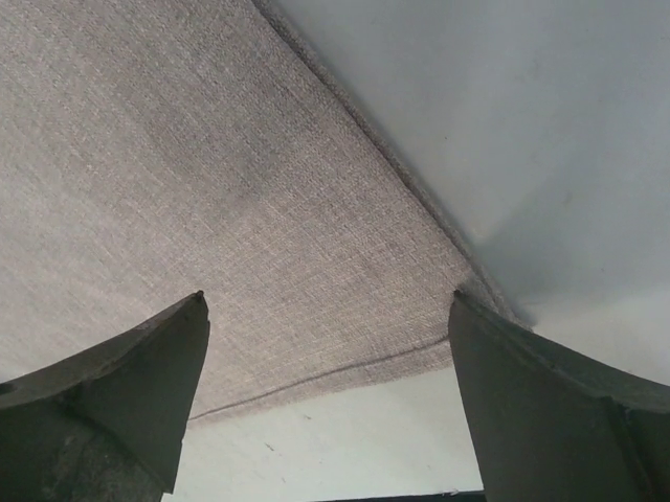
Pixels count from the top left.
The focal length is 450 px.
- What's the range from the camera to the surface at (137, 315)? No need to be exact. Reply in plain English.
- Around 0.24 m.
- How far is the surface at (354, 89) from where the picture was taken? No need to be exact. Reply in plain English.
- Estimated at 0.12 m.
- hey which is further back, the surface at (398, 232) or the surface at (541, 378)
Reply in plain English.
- The surface at (398, 232), by depth.
- Which is at less depth: the surface at (419, 33) or the surface at (46, 325)? Reply in plain English.
- The surface at (419, 33) is closest.
- distance camera the surface at (347, 259)
No need to be exact. Reply in plain English.
- The surface at (347, 259) sits about 0.16 m away.
